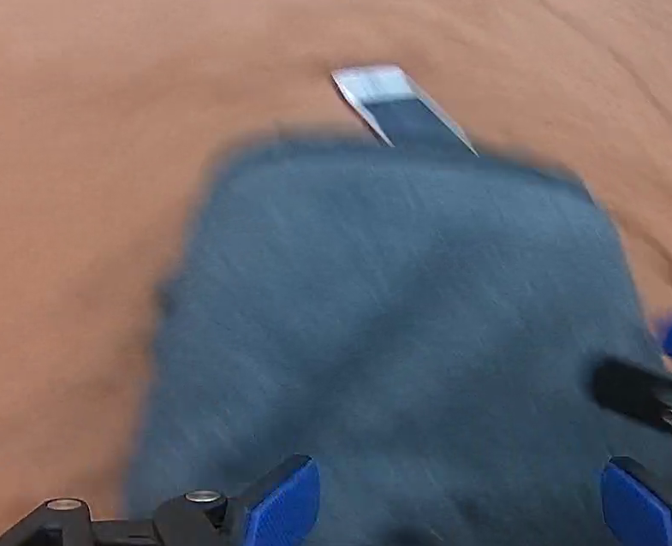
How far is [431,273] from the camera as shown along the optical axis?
245 millimetres

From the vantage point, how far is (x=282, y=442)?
0.205 metres

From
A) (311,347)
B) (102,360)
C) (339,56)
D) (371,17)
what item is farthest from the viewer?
(371,17)

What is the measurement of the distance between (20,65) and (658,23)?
89.8cm

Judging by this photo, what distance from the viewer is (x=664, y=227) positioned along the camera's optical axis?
46.2cm

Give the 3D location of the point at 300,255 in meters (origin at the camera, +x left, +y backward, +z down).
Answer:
(0.014, -0.249, -0.007)

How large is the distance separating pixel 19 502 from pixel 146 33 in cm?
34.9

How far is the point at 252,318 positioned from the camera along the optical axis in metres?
0.234

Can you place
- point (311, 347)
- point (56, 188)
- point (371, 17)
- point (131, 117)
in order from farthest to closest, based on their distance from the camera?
point (371, 17) → point (131, 117) → point (56, 188) → point (311, 347)

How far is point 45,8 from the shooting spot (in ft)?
1.425

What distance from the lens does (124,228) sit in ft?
1.046

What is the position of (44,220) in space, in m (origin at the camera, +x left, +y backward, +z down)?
(0.155, -0.307, -0.029)

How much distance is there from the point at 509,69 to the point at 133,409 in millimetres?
466

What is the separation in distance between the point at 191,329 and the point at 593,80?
0.546 m

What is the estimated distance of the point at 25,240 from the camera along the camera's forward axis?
29.6cm

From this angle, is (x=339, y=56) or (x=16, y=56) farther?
(x=339, y=56)

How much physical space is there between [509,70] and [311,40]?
194 mm

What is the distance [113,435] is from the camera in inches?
9.67

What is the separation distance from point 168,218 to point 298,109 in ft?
0.464

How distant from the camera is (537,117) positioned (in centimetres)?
51.6

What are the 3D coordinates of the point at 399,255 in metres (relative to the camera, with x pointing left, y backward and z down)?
(-0.025, -0.249, -0.007)

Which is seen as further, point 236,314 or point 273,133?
point 273,133
